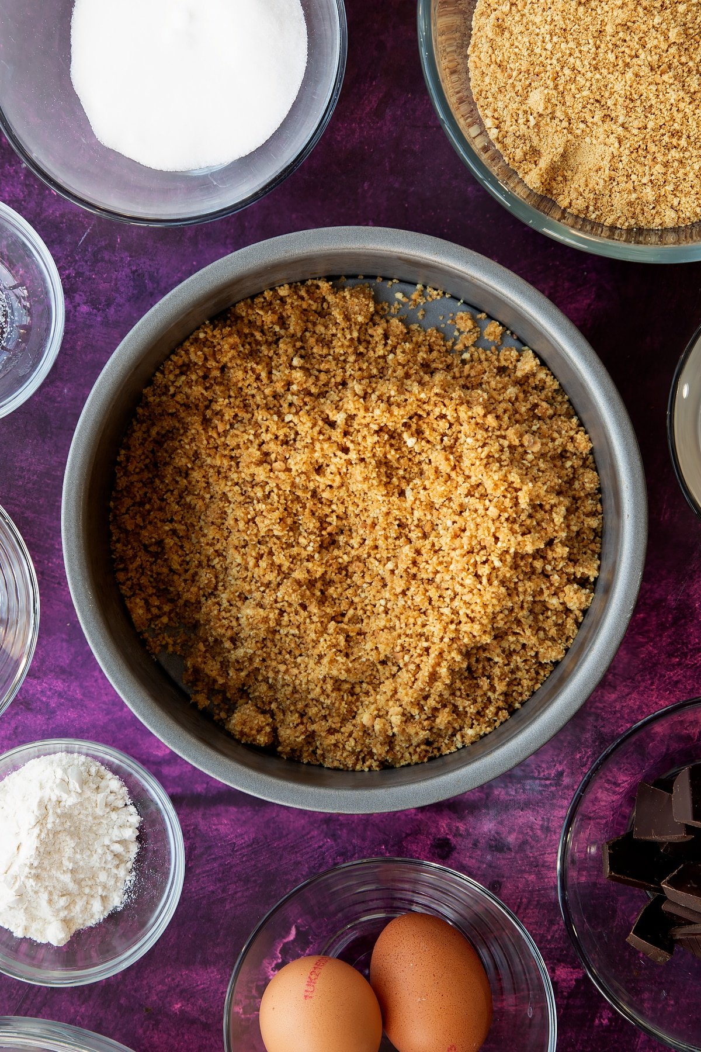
Q: Say the depth of the round metal cake tin at 113,429. A rough figure will do.
A: The depth is 438mm.
Q: From this vantage point, how far off is point 475,538? A rough figure will do.
A: Estimated at 422mm.
Q: What's the distance from my viewpoint to the biscuit crumb mixture at 355,529? A rough figure will do.
A: 435mm.
Q: What's the as-the-crow-flies distance from the round metal cake tin at 113,429 to the dark chocolate chunk at 636,862? A rough figure will do.
A: 268mm or so.
Q: The biscuit crumb mixture at 355,529 is how far from point 475,538? A rough figure will do.
A: About 46mm.
Q: Estimate the camera's range to the dark chocolate chunk at 636,862. A rough figure will do.
A: It's 452mm away.
Q: From the camera, how far is point 47,421? A rough figure will do.
A: The camera is 480mm from point 47,421.
Q: Point 80,798 is how far from the camera? A rough figure will do.
A: The camera is 458mm from point 80,798.
